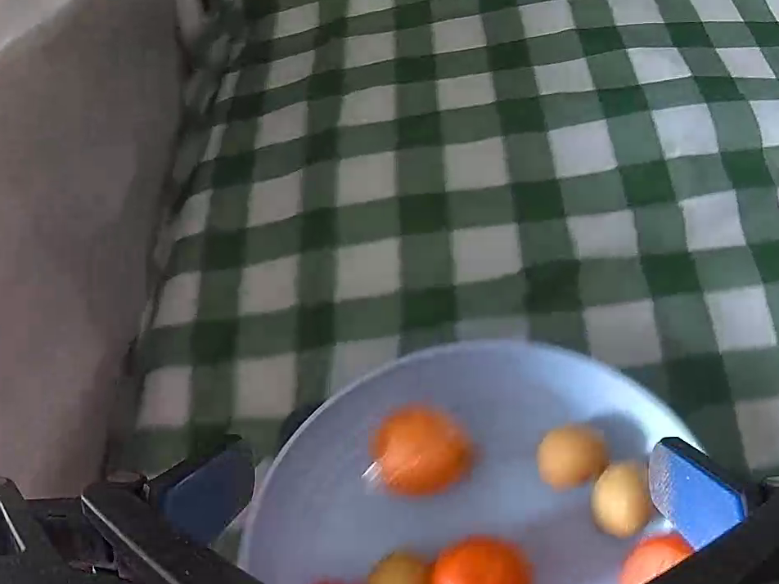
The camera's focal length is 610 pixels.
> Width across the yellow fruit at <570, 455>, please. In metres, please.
Approximately 0.028 m.
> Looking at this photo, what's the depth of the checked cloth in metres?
Maybe 0.373 m.
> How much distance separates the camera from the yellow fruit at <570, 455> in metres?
It's 0.231 m away.
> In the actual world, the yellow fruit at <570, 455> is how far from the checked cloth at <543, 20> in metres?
Roughly 0.284 m in a straight line.
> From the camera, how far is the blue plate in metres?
It's 0.239 m away.
